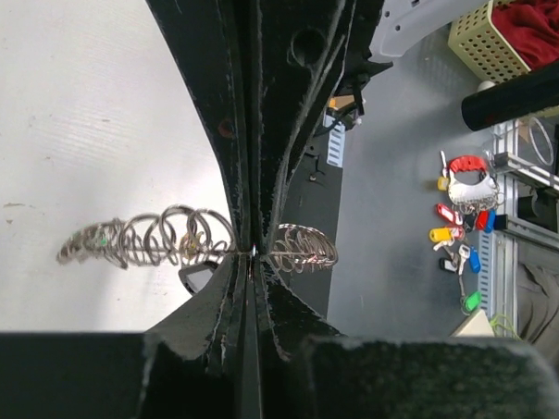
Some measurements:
Which sits in front relative to the camera, point [533, 184] or point [53, 253]?
(a) point [53, 253]
(b) point [533, 184]
a

Is point [26, 165] less than 16 centimeters away from where the picture was taken?
(a) Yes
(b) No
b

How far do you reckon point [491, 160] is from point [30, 74]?
(a) 53.2 centimeters
(b) 36.1 centimeters
(c) 78.4 centimeters
(d) 24.5 centimeters
c

Next, the distance between point [25, 55] and point [53, 253].
(a) 10.8 centimeters
(b) 3.1 centimeters
(c) 5.8 centimeters
(d) 20.1 centimeters
d

Would you say point [491, 160] or point [30, 74] is farther from the camera?
(a) point [491, 160]
(b) point [30, 74]
a

